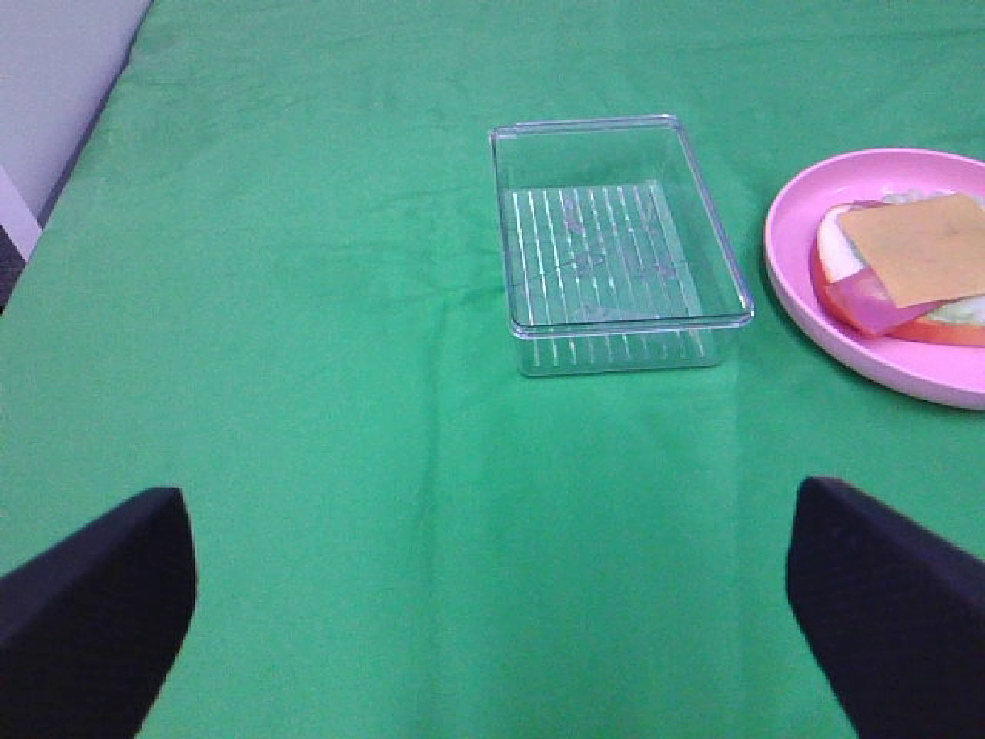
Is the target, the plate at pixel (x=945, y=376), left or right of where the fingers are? right
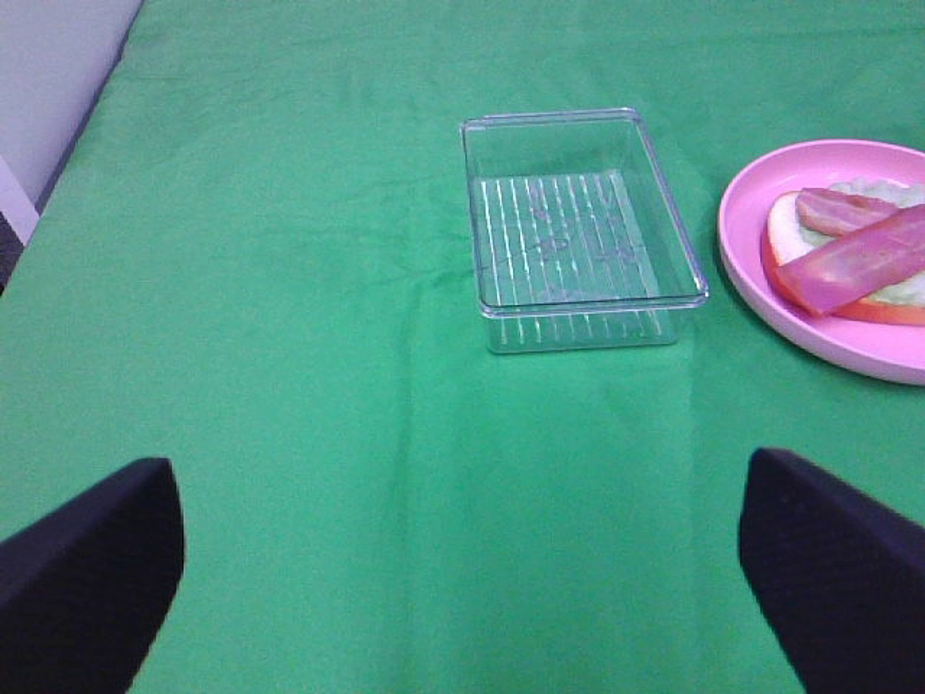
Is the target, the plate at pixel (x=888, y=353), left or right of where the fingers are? right
